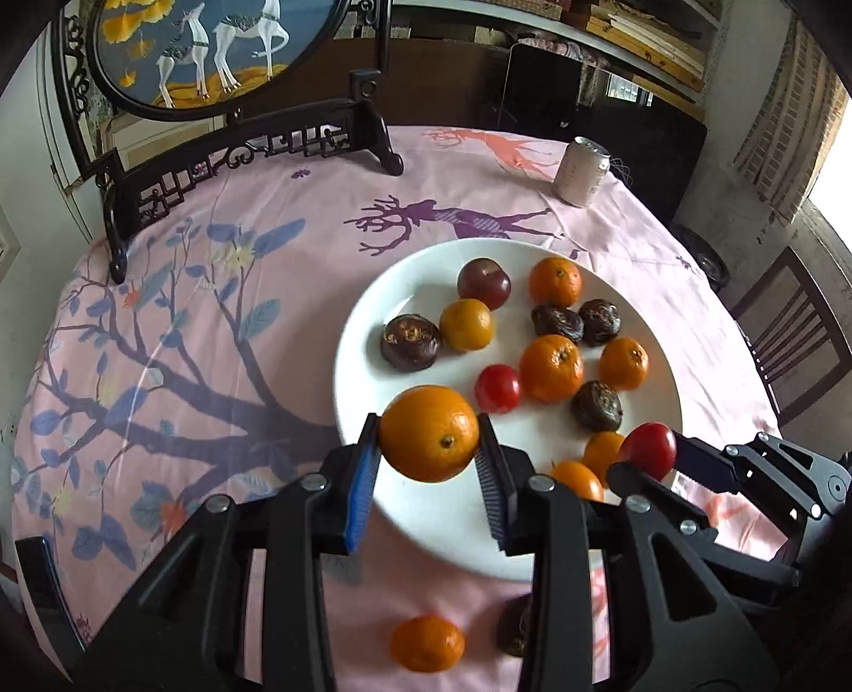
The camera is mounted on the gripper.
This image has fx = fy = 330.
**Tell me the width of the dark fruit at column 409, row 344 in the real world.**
Around 3.8 cm across.

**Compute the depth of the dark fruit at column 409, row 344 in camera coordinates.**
Close to 20.6 cm.

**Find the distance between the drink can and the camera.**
Roughly 34.9 cm from the viewpoint.

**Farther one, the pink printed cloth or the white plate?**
It's the pink printed cloth.

